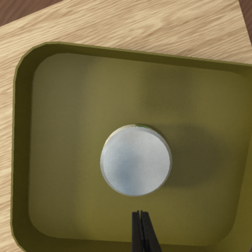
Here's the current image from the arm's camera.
The can at (135, 160) appears at a camera distance of 20.0 cm.
The tray at (159, 95) appears at a camera distance of 22.7 cm.
The point at (221, 62) appears at a camera distance of 19.1 cm.
The point at (21, 34) appears at a camera distance of 21.4 cm.
The point at (173, 174) appears at a camera distance of 24.1 cm.
The point at (124, 233) appears at a camera distance of 25.0 cm.
From the camera's viewpoint, the closer of the point at (29, 64) and the point at (235, 128) is the point at (29, 64).
From the lens, the point at (58, 106) is about 22.4 cm away.
